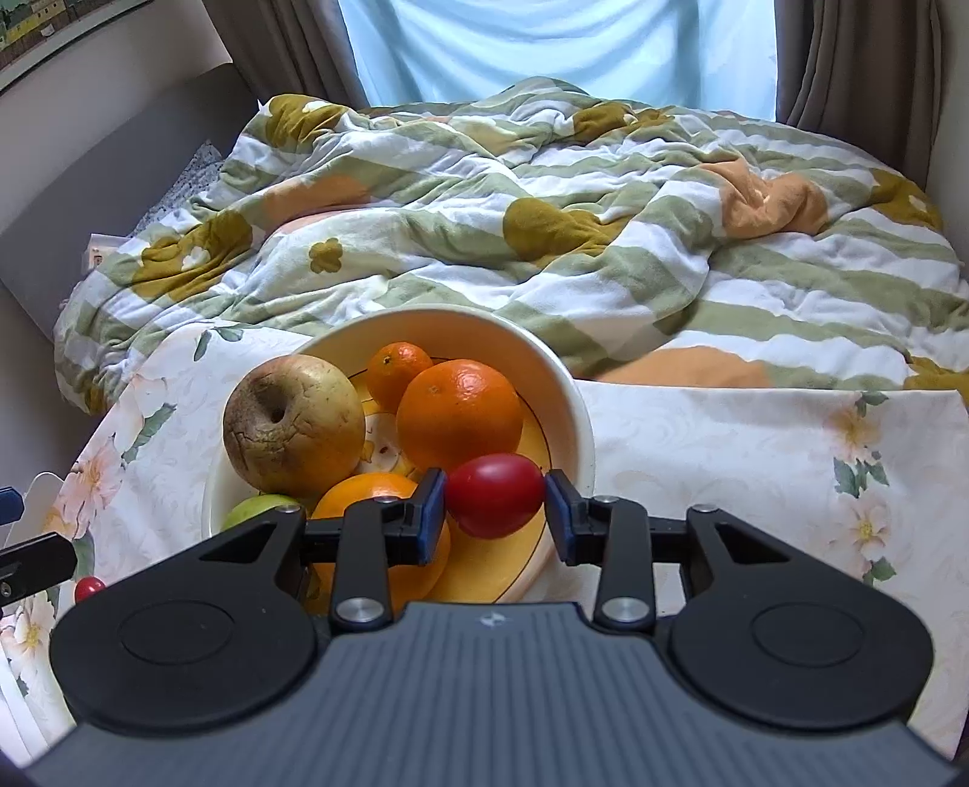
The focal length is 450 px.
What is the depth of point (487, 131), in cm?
81.7
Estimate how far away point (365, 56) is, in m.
1.182
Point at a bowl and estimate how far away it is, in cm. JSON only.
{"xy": [579, 424], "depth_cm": 18.1}
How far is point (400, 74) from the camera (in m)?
1.254
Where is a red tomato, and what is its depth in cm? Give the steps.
Location: (495, 495)
Edges: (495, 454), (495, 539)
Size in the image = 539 - 454 = 85 px
Actual size ≈ 2.5 cm
Depth = focal length · actual size / size in the image = 450 · 2.5 / 85 = 13.2 cm
